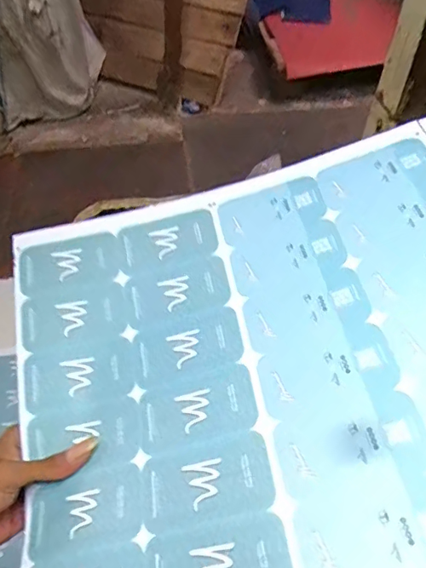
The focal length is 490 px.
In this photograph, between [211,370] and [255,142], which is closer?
[211,370]

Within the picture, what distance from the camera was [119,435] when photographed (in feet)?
1.252

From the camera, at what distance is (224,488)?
331mm

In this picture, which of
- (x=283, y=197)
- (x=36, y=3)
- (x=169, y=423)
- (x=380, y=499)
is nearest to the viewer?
(x=380, y=499)

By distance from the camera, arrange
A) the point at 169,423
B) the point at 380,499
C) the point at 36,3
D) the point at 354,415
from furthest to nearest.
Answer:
the point at 36,3
the point at 169,423
the point at 354,415
the point at 380,499

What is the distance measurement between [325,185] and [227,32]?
127.5 cm

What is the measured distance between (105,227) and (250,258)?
0.148 meters

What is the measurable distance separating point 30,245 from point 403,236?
33.6cm

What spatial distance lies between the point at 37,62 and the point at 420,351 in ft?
4.761

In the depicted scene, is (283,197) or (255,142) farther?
(255,142)

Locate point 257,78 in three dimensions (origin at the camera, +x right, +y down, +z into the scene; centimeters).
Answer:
(14.7, -68.6, 166.7)

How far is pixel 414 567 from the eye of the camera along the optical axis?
0.270 meters

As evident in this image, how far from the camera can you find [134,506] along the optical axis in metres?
0.342

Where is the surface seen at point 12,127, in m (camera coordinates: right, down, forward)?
(-0.637, -0.496, 1.530)

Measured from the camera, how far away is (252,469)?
13.04 inches

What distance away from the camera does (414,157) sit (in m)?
0.438

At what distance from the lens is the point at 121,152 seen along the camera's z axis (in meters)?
1.501

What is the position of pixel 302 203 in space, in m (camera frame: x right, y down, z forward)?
(0.080, -0.072, 0.451)

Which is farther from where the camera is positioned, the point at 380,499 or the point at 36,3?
the point at 36,3

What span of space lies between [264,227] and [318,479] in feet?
0.723

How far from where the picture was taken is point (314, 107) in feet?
5.586

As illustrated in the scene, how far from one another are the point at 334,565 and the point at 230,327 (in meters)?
0.184

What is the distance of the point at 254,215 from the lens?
0.455 metres
